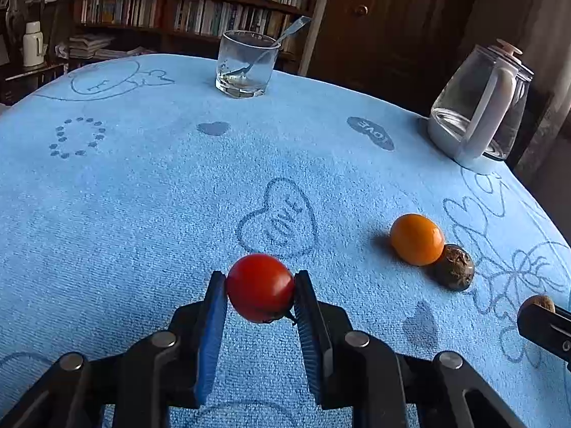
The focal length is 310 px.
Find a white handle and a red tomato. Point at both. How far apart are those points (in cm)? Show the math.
White handle: pixel (501, 86), depth ≈ 27.8 cm
Red tomato: pixel (258, 281), depth ≈ 11.0 cm
Offset in the image plane ≈ 34.0 cm
Depth offset = 27.8 - 11.0 = 16.8 cm
Straight-line distance = sqrt(offset in the image plane^2 + depth offset^2) = sqrt(34.0^2 + 16.8^2) = 37.9 cm
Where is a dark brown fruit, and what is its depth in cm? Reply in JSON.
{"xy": [453, 269], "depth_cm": 19.6}
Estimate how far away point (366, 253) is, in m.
0.214
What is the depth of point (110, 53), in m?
1.716
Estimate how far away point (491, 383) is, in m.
0.139
